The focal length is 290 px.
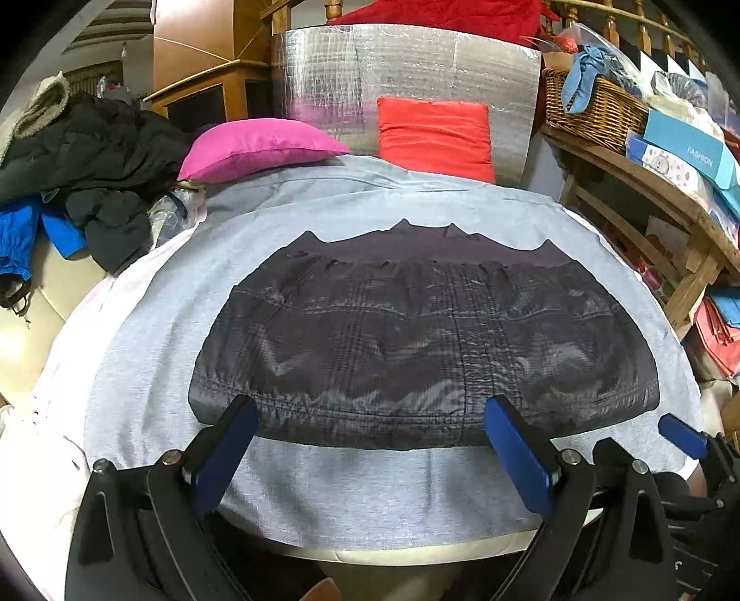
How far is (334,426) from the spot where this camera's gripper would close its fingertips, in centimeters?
8.9

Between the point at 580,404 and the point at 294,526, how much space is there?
25.2 cm

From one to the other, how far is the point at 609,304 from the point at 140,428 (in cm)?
56.5

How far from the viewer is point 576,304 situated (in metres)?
0.262

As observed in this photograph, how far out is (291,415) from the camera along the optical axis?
20.3 centimetres

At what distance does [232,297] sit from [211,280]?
13.6 cm

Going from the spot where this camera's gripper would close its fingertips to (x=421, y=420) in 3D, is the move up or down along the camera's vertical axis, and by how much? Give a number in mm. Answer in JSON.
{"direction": "down", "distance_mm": 38}

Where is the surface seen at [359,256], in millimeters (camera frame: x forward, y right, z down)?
(359, -15, -77)

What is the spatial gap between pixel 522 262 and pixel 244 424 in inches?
15.02

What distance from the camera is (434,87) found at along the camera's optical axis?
746 millimetres

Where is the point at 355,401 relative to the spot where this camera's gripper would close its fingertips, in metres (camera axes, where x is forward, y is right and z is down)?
(0.072, -0.011, 0.026)

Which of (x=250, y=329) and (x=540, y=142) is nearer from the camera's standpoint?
(x=250, y=329)

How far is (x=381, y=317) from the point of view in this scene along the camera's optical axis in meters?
0.278

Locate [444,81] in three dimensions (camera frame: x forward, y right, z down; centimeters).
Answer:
(72.2, 25.5, -82.7)

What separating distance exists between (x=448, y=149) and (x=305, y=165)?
0.473 m

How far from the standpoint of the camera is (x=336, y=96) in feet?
2.577

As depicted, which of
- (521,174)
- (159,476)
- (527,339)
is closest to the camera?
(159,476)

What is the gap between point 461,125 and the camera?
776mm

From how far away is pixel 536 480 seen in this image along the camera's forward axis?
2.52 inches

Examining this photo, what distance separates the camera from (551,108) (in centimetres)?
59.2

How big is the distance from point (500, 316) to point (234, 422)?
0.258 meters

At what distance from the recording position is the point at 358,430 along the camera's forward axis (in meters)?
0.199

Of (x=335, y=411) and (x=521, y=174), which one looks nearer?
(x=335, y=411)

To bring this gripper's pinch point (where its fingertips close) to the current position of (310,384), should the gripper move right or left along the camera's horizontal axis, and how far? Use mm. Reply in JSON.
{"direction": "left", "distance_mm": 47}

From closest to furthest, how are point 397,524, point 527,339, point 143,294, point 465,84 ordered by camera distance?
1. point 397,524
2. point 527,339
3. point 143,294
4. point 465,84

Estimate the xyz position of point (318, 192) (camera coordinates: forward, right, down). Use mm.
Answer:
(600, -121, -284)

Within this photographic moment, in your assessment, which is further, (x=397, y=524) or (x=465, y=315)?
(x=465, y=315)
